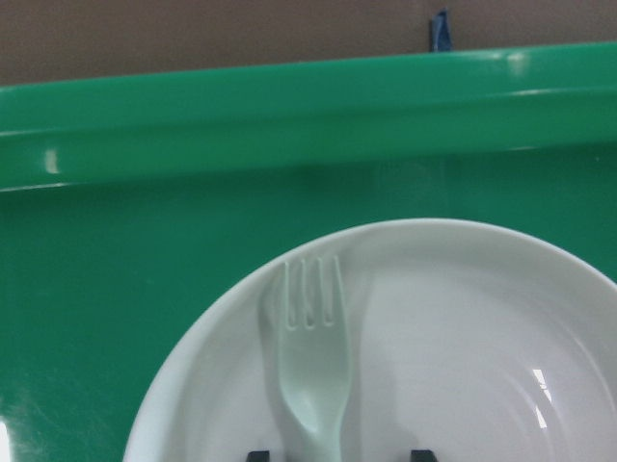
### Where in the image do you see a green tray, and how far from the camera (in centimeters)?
(289, 116), 11.9 centimeters

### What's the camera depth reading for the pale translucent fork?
14.9 centimeters

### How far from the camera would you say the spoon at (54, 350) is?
Not in frame

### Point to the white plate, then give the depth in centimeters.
(463, 347), 15.2 centimeters

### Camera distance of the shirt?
Shirt not visible

